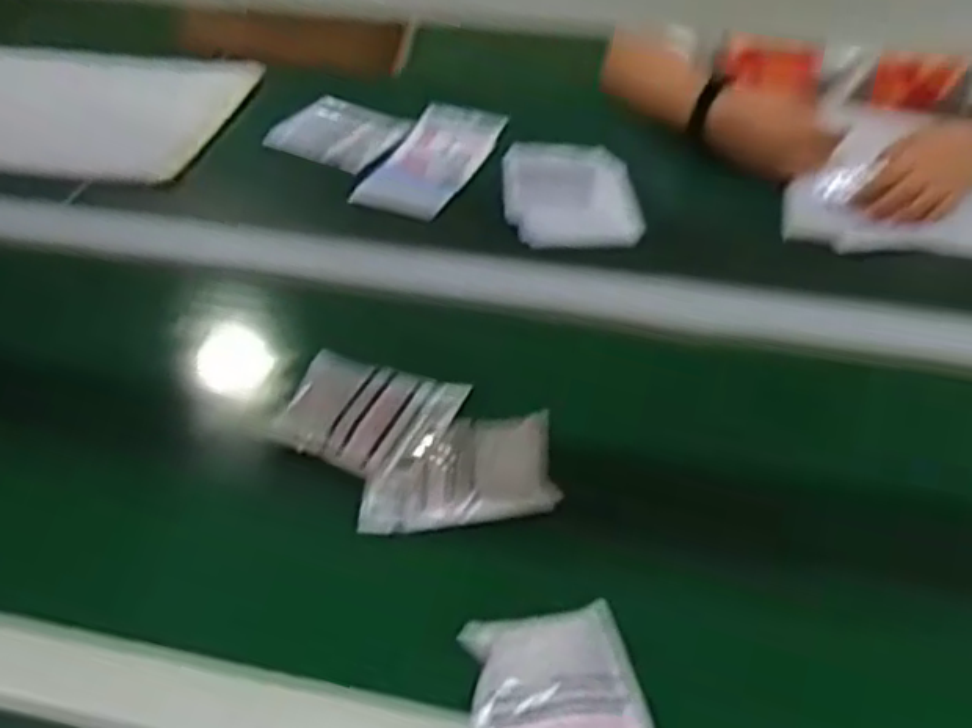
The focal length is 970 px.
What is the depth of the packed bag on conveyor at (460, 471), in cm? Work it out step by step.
Endpoints: (357, 523), (562, 492)
Real span: about 15.1 cm
Span in the image = sqrt((562 - 357)^2 + (523 - 492)^2) = 207 px
Distance = focal length * real span / span in the image = 970 * 15.1 / 207 = 70.8 cm
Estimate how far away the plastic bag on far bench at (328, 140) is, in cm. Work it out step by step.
Endpoints: (262, 143), (412, 123)
Real span: about 17.4 cm
Span in the image = sqrt((412 - 262)^2 + (143 - 123)^2) = 151 px
Distance = focal length * real span / span in the image = 970 * 17.4 / 151 = 111.8 cm
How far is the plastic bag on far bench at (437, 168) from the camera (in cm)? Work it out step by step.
Endpoints: (348, 201), (507, 117)
Real span: about 19.7 cm
Span in the image = sqrt((507 - 348)^2 + (201 - 117)^2) = 180 px
Distance = focal length * real span / span in the image = 970 * 19.7 / 180 = 106.2 cm
